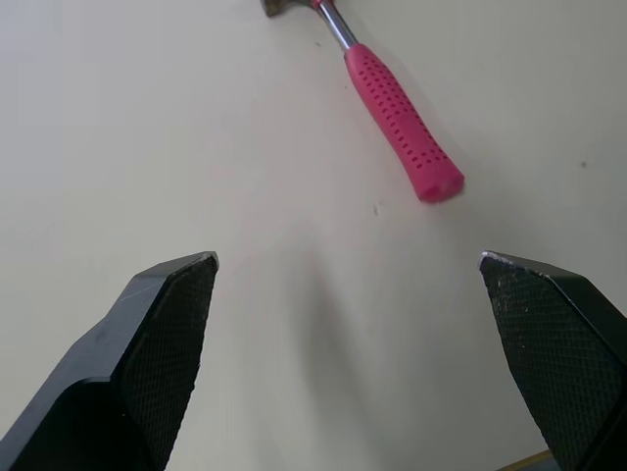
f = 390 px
camera-nearest of the spot at <373, 213> and the spot at <154, 405> = the spot at <154, 405>
camera-nearest of the spot at <400, 180> and the spot at <193, 309> = the spot at <193, 309>
depth to the spot at <341, 267> = 16.6 centimetres
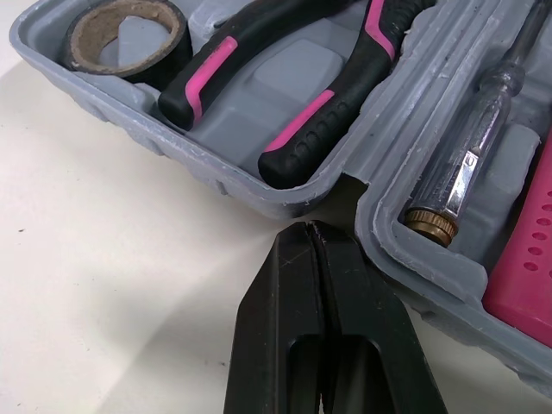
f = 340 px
depth to the spot at <516, 72> = 10.6 centimetres
